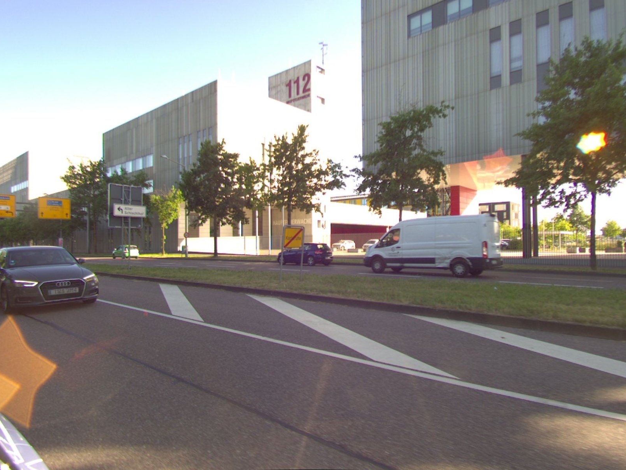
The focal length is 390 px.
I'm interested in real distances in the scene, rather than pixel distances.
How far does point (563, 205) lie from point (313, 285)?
14.7m

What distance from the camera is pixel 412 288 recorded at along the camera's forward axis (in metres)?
9.85

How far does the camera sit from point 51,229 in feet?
224

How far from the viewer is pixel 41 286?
29.7 feet

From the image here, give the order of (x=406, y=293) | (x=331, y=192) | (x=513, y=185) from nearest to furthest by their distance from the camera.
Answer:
(x=406, y=293), (x=513, y=185), (x=331, y=192)

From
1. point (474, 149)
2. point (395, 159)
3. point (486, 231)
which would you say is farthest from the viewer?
point (474, 149)

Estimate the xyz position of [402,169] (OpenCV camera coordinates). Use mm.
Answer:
(5386, -3820, 23459)

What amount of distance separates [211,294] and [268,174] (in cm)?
2047

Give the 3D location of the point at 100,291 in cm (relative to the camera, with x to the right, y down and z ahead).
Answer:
(-649, 168, 1193)

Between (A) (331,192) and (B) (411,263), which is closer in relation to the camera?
(B) (411,263)

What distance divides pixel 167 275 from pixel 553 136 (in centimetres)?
1777

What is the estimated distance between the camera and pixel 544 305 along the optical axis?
6.59 metres

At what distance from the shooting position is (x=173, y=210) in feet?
142

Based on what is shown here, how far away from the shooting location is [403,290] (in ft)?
30.6

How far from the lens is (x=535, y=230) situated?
1468cm

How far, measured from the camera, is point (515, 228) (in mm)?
14080

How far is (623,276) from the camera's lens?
1604 centimetres

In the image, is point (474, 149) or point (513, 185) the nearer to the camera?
point (513, 185)

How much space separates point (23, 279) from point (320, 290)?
686cm

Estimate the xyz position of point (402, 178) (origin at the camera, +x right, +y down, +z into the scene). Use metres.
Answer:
(5.78, -3.56, 25.33)

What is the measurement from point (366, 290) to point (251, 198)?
103ft

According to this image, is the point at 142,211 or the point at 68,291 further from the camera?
the point at 142,211

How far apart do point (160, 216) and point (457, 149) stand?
1276 inches
